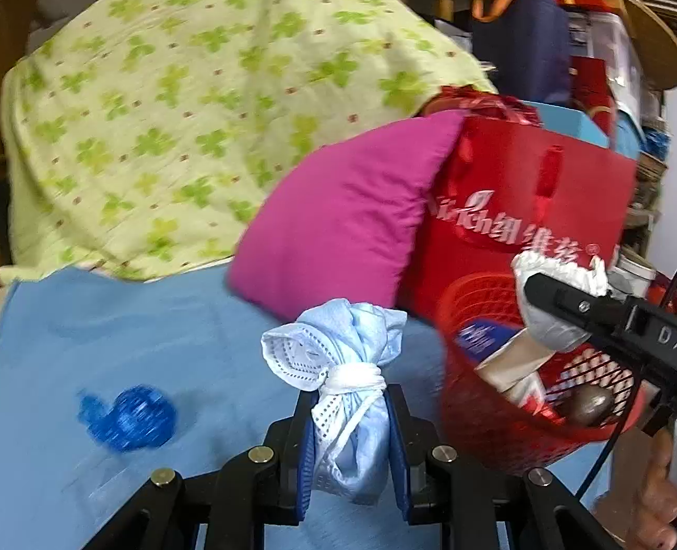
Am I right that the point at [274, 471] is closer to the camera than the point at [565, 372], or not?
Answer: Yes
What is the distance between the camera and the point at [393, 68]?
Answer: ~24.2 inches
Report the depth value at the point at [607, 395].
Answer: ~8.7 inches
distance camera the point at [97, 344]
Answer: ~17.0 inches
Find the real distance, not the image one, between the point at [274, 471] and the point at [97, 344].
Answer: ~21.4 inches
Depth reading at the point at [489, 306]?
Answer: ~14.4 inches
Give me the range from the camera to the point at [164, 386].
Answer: ~14.1 inches
